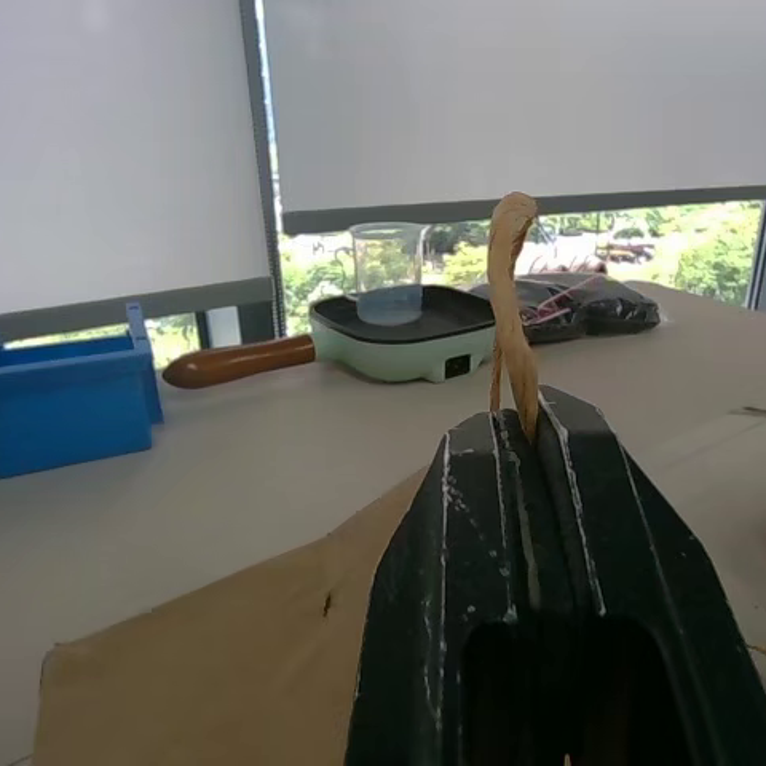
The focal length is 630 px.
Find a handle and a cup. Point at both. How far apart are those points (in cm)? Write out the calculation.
Handle: at (214, 366), depth: about 54.9 cm
Cup: at (388, 248), depth: about 61.4 cm
Gap in the image plane: about 18.7 cm
Depth gap = 61.4 - 54.9 = 6.5 cm
Distance = sqrt(gap in the image plane^2 + depth gap^2) = sqrt(18.7^2 + 6.5^2) = 19.8 cm
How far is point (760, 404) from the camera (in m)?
0.53
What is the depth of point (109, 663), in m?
0.27
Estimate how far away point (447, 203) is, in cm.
85.2
